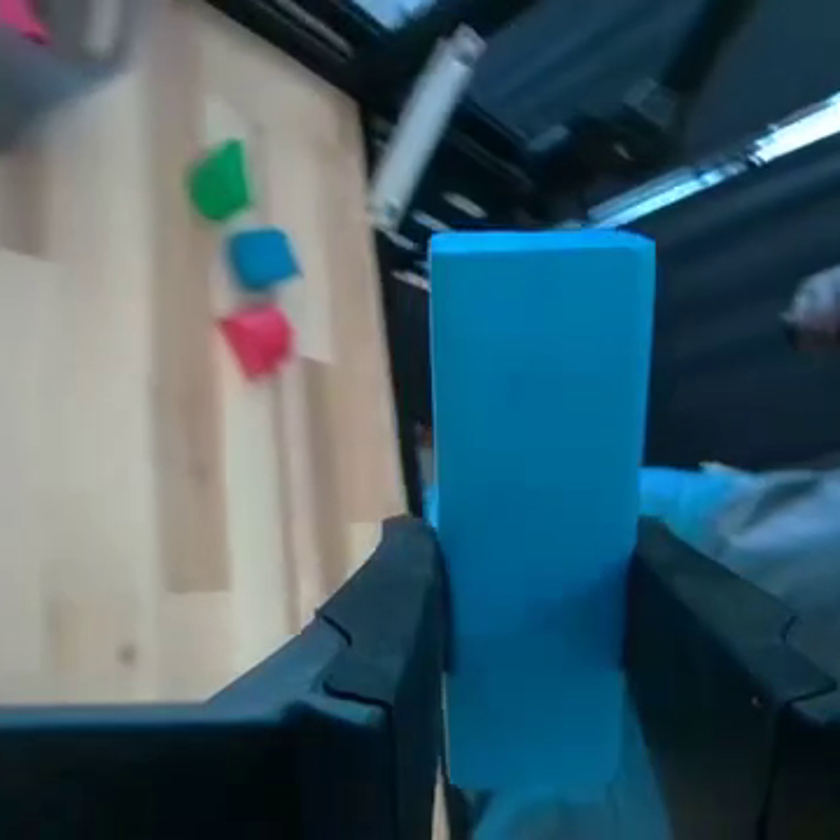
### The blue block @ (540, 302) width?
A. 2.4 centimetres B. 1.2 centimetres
A. 2.4 centimetres

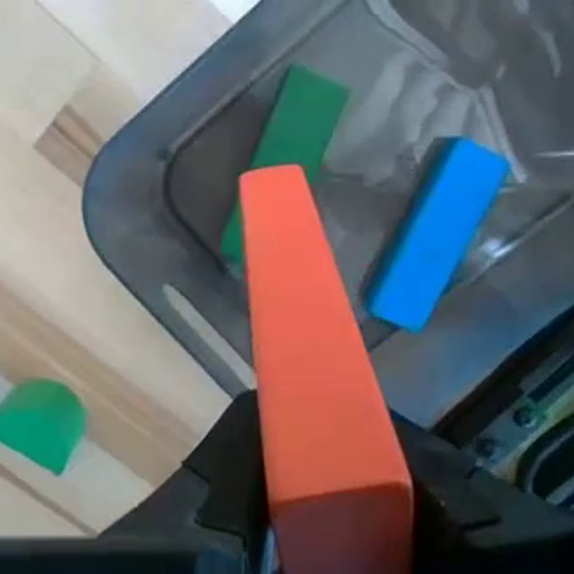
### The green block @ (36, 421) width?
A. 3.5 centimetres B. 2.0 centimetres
A. 3.5 centimetres

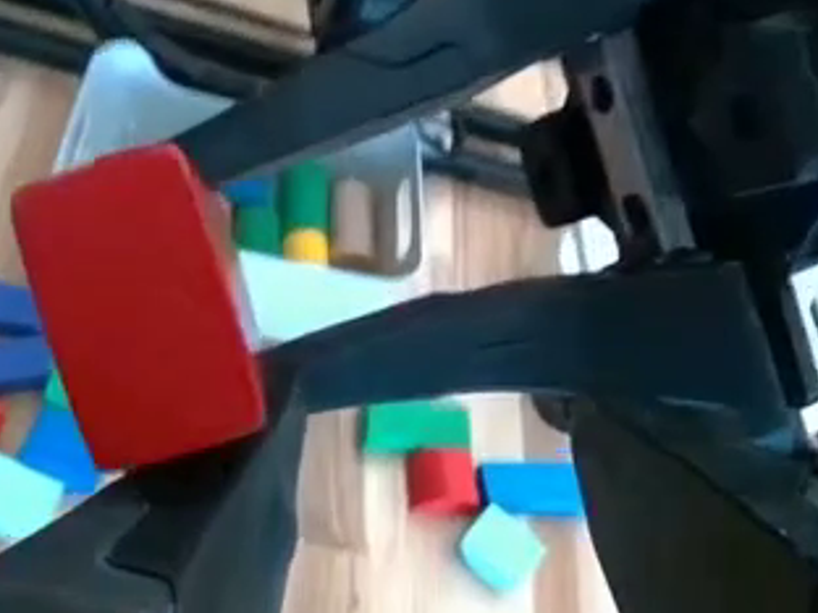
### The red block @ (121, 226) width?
1.5 centimetres.

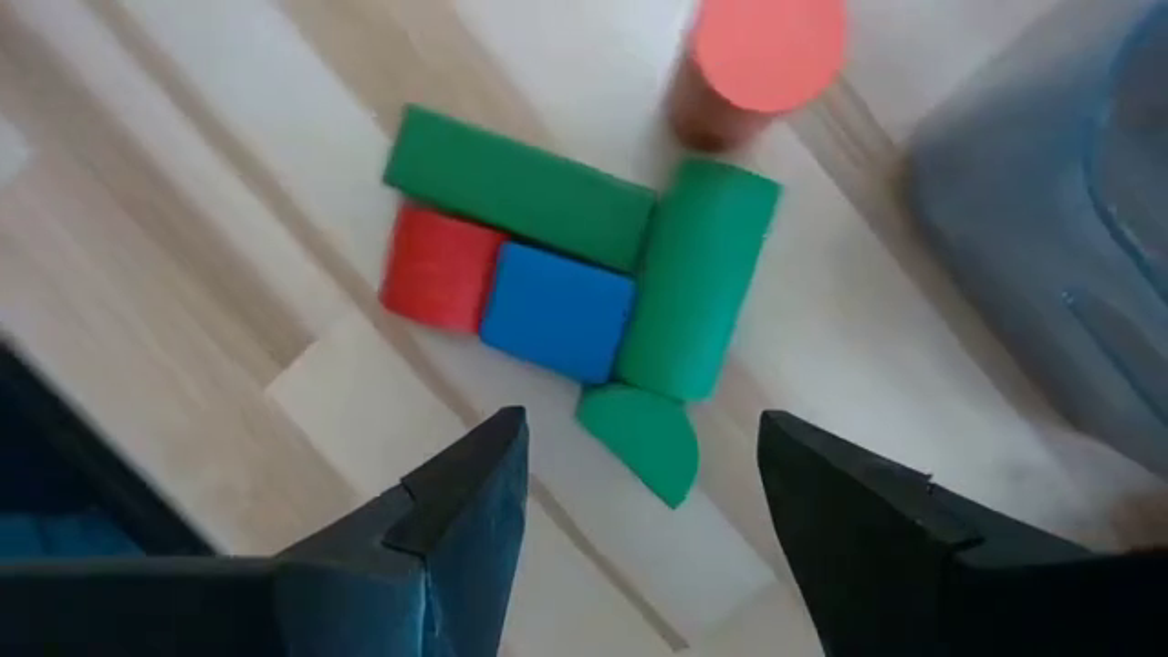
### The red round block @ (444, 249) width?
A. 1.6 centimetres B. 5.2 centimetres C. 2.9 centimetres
C. 2.9 centimetres

